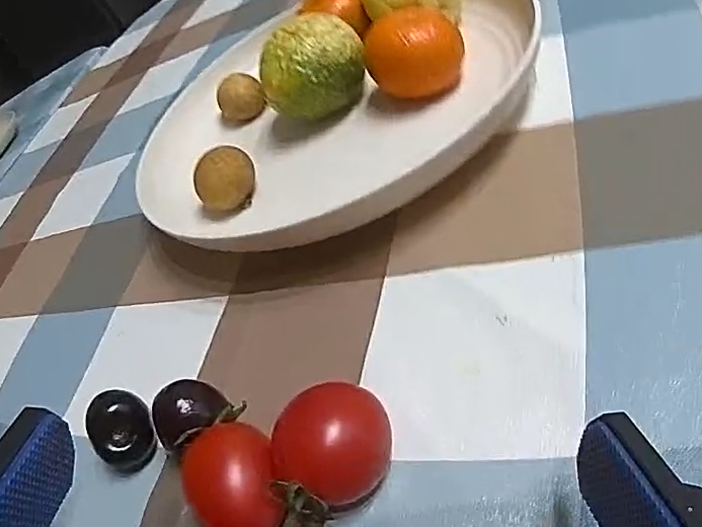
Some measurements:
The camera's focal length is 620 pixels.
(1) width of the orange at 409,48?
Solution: 4.1 centimeters.
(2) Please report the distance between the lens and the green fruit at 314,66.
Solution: 25.9 centimeters.
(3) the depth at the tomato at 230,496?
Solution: 14.7 centimeters.
